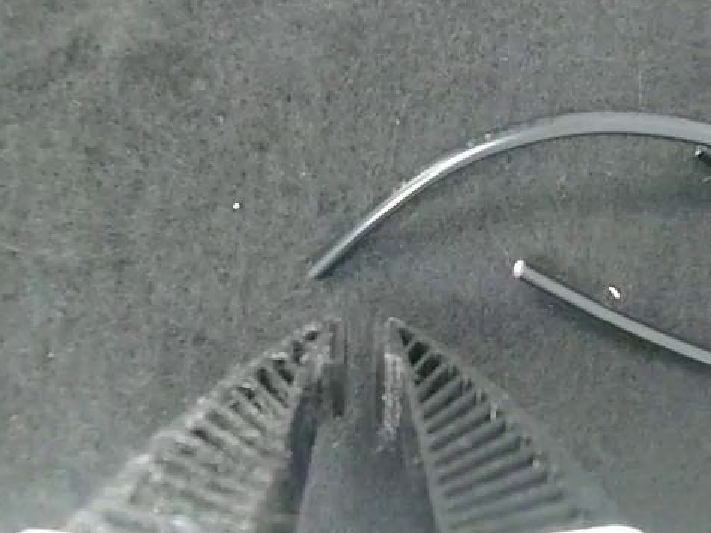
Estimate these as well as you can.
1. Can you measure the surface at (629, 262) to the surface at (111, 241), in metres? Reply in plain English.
Roughly 0.112m.
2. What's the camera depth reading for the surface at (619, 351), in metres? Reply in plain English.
Looks like 0.149m.
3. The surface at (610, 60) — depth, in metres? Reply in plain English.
0.153m or so.
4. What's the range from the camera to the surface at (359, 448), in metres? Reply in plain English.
Estimated at 0.138m.
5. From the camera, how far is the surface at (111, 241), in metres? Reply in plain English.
It's about 0.140m away.
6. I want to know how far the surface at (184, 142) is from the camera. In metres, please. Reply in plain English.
The camera is 0.152m from the surface at (184, 142).
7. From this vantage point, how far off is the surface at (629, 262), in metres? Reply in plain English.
That's 0.151m.
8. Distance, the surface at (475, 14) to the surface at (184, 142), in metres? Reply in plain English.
Roughly 0.072m in a straight line.
